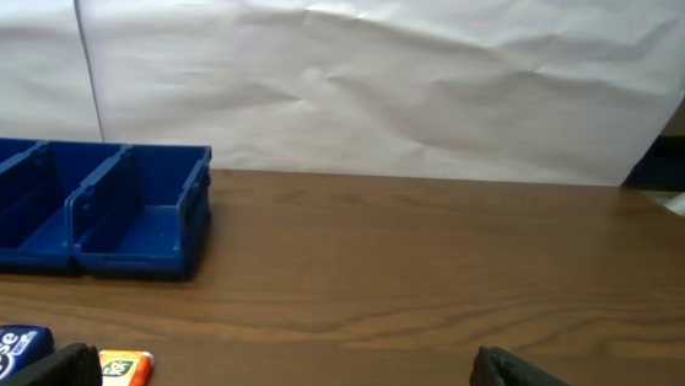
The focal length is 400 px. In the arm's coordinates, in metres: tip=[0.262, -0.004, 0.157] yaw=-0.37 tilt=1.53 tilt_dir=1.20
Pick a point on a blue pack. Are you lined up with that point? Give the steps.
Blue pack: at (17, 344)
Where the gripper would land if it went straight down: below the image
Error right in the image ≈ -0.185 m
Error up in the image ≈ 0.120 m
Image right, in the arm's axes = (cos(yaw), sin(yaw)) = (cos(-0.37), sin(-0.37)) = (0.932, -0.362)
Image up, in the arm's axes = (-sin(yaw), cos(yaw)) = (0.362, 0.932)
Move = error right × image right + error up × image up = -0.185 × (0.932, -0.362) + 0.120 × (0.362, 0.932) = (-0.129, 0.179) m
Target = tip + move = (0.262, -0.004) + (-0.129, 0.179) = (0.133, 0.175) m
Distance to move = √((-0.129)² + 0.179²) = 0.221 m
Lined up (within 0.02 m)? 0.221 ≥ 0.02, so no
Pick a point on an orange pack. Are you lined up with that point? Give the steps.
Orange pack: at (127, 364)
Where the gripper would land if it went straight down: below the image
Error right in the image ≈ -0.109 m
Error up in the image ≈ 0.115 m
Image right, in the arm's axes = (cos(yaw), sin(yaw)) = (cos(-0.37), sin(-0.37)) = (0.932, -0.362)
Image up, in the arm's axes = (-sin(yaw), cos(yaw)) = (0.362, 0.932)
Move = error right × image right + error up × image up = -0.109 × (0.932, -0.362) + 0.115 × (0.362, 0.932) = (-0.060, 0.147) m
Target = tip + move = (0.262, -0.004) + (-0.060, 0.147) = (0.202, 0.143) m
Distance to move = √((-0.060)² + 0.147²) = 0.159 m
Lined up (within 0.02 m)? 0.159 ≥ 0.02, so no
